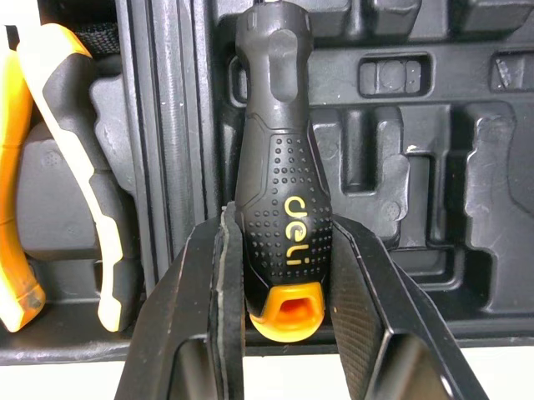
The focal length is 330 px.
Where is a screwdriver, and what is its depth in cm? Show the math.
Location: (282, 195)
Edges: (238, 175), (322, 168)
Span in pixels = sqrt((322 - 238)^2 + (175 - 168)^2) = 84 px
Physical span: about 2.2 cm
Depth = focal length * physical span / span in pixels = 330 * 2.2 / 84 = 8.6 cm
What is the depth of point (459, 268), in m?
0.121
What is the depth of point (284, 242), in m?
0.079
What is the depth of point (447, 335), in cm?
5.7
